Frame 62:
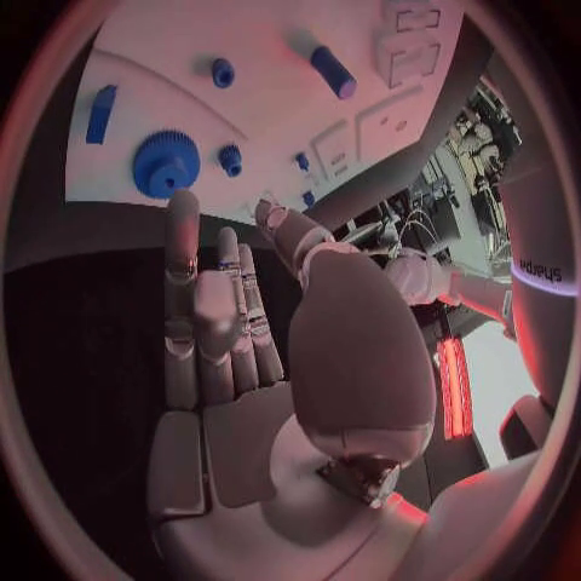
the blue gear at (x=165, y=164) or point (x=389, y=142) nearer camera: The blue gear at (x=165, y=164)
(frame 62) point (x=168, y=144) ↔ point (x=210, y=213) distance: 0.13 metres
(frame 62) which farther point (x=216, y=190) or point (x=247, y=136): Point (x=216, y=190)
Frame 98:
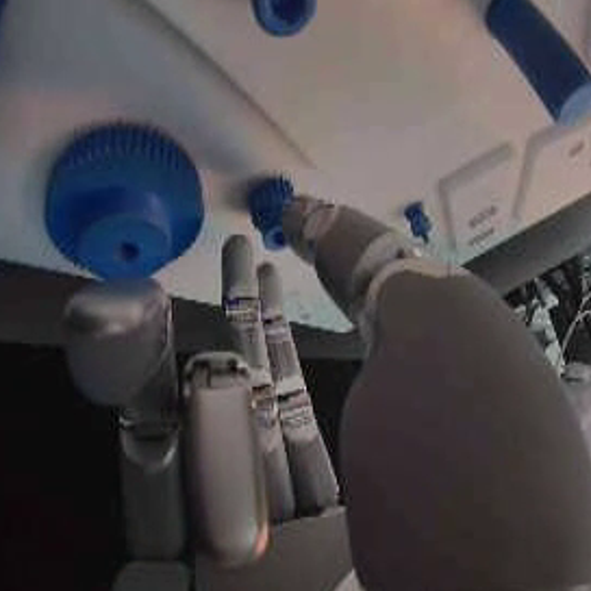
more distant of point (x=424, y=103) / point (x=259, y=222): Point (x=259, y=222)
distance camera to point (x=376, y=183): 0.15 metres
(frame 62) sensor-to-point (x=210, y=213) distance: 0.22 metres
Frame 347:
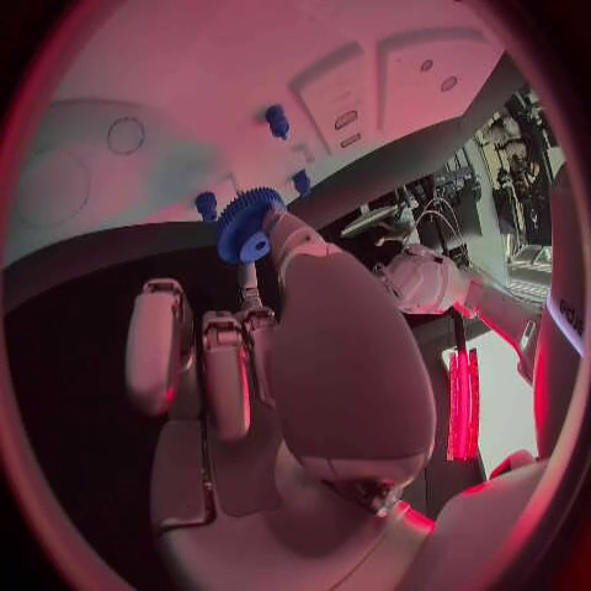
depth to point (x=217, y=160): 0.12 metres
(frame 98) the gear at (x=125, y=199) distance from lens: 0.09 metres
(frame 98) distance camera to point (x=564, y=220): 0.27 metres
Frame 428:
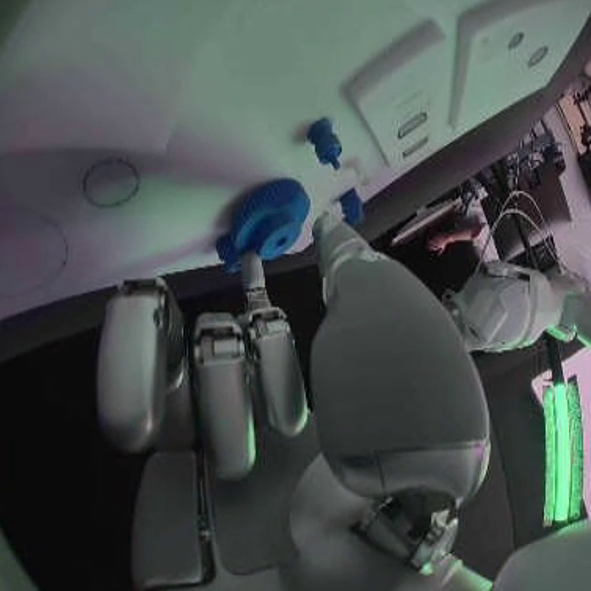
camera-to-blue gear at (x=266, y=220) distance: 0.14 metres
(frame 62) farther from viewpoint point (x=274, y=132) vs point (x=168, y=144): Point (x=274, y=132)
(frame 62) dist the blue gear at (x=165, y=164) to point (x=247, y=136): 0.08 metres
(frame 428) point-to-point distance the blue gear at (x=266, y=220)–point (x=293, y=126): 0.05 metres
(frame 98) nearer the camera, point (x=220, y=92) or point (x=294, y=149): Point (x=220, y=92)
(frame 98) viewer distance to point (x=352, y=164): 0.13 metres
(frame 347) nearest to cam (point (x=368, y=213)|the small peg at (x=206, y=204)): The small peg at (x=206, y=204)
